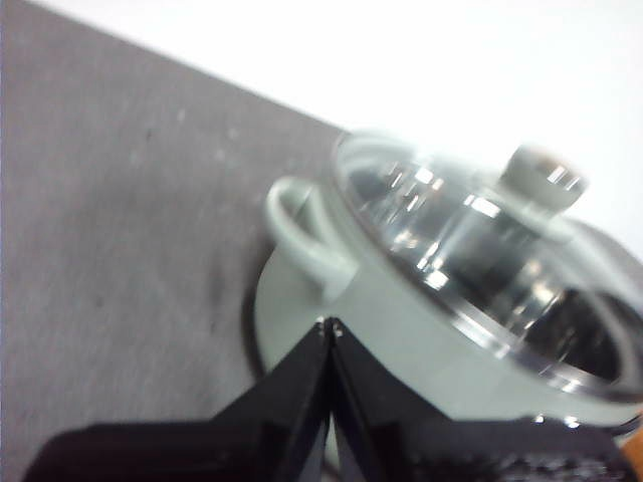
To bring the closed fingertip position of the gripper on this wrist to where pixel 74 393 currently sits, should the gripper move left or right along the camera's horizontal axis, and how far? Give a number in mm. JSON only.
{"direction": "left", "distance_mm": 132}

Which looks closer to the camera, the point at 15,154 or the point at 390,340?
the point at 390,340

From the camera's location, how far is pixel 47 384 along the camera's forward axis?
0.236m

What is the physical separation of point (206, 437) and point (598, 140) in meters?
1.019

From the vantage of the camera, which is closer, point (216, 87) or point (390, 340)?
point (390, 340)

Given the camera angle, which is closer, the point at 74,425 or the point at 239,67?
the point at 74,425

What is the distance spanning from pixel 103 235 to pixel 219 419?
0.983 feet

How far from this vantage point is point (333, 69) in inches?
29.67

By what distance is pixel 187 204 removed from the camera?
0.417 meters

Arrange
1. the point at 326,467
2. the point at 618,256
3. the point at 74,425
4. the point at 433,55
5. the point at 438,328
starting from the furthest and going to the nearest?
the point at 618,256
the point at 433,55
the point at 326,467
the point at 74,425
the point at 438,328

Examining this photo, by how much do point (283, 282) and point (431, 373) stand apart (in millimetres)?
103

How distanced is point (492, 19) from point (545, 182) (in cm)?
57.6

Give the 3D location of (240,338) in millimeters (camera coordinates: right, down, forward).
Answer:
(-62, 68, 319)

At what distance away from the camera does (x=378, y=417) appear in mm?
78

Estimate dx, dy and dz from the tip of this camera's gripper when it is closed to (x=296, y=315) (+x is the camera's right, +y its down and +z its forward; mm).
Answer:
(-18, 15, 122)

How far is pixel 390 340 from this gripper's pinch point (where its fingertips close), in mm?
87

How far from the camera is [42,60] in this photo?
20.00 inches

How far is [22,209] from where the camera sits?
322 mm

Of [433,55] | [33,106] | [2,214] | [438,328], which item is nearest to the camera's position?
[438,328]

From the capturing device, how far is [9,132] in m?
0.383

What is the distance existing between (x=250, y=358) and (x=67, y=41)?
19.99 inches

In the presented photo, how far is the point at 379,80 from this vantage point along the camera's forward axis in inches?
30.41

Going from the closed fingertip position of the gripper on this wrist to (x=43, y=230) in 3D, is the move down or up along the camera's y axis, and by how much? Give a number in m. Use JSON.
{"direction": "up", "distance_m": 0.035}

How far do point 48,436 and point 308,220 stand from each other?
6.53 inches

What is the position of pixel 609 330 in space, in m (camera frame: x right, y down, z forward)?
(0.194, 0.062, 0.317)

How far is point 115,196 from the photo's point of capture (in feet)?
1.245

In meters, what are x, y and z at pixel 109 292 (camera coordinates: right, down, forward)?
(-0.144, 0.033, 0.300)
